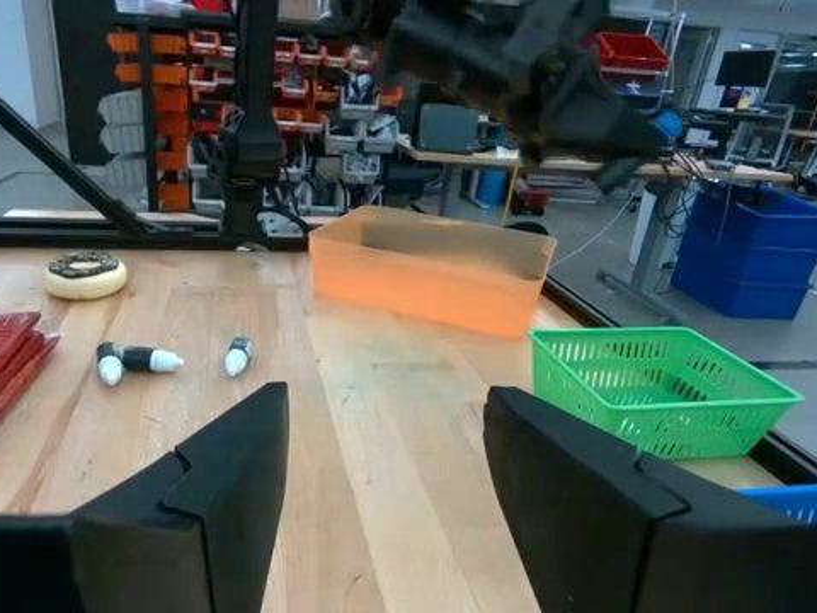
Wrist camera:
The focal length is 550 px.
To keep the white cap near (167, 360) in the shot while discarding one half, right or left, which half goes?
Right

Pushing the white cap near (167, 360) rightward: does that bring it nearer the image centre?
Yes

